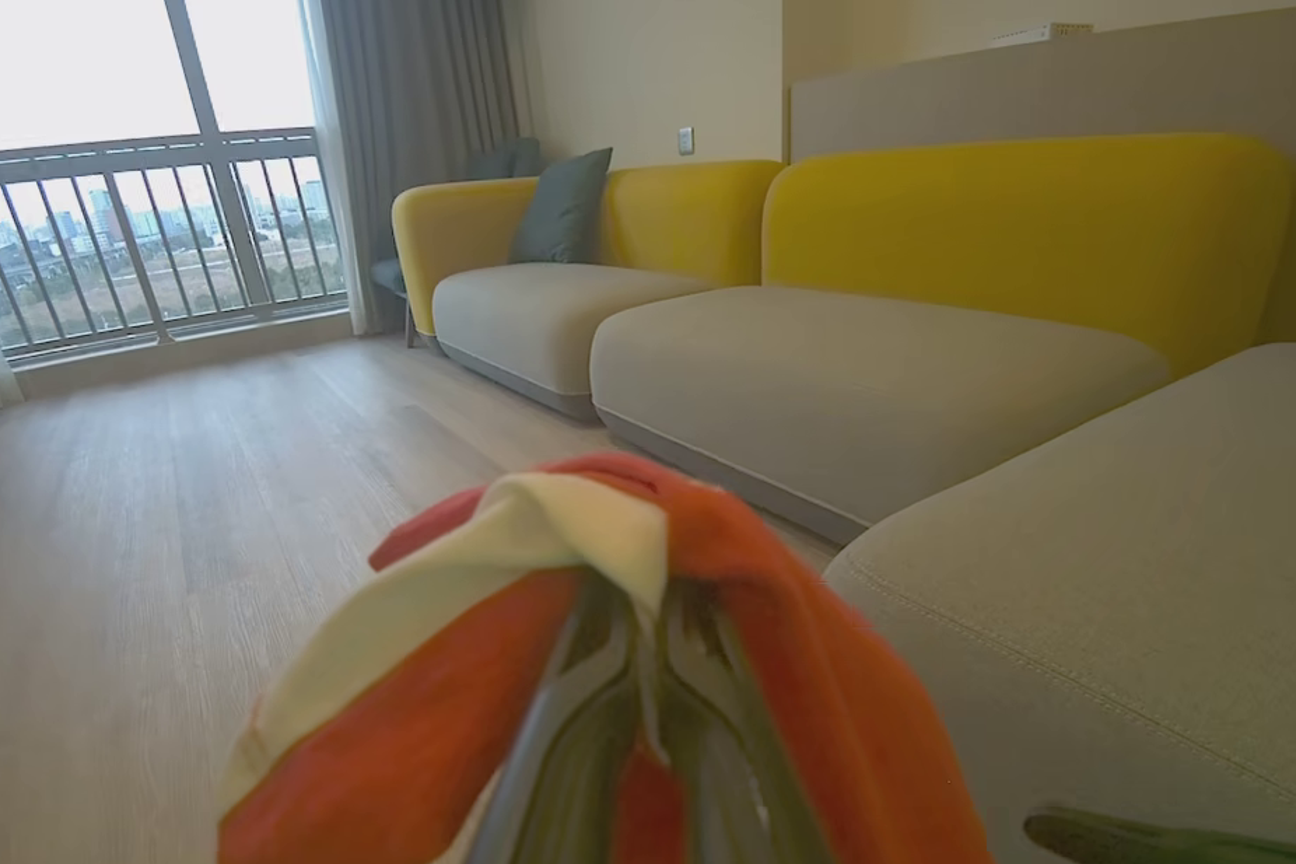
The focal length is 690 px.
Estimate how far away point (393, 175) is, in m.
3.23
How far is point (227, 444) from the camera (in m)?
2.04
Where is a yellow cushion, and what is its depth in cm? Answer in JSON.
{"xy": [1104, 233], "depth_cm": 121.6}
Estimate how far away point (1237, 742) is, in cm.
38.8
